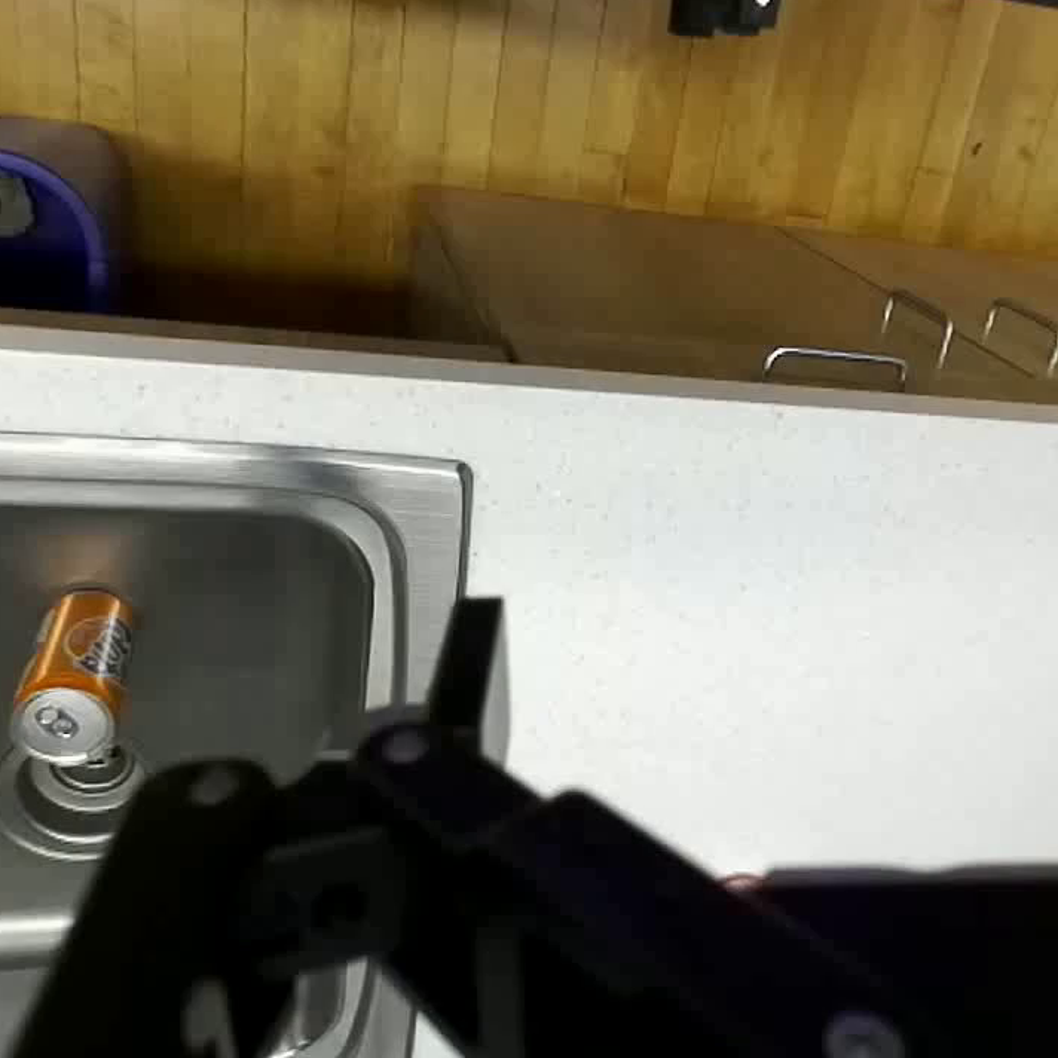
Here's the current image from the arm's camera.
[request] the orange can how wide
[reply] 6 centimeters.
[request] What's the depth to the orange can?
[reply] 60 centimeters.
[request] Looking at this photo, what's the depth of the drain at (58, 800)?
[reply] 78 centimeters.
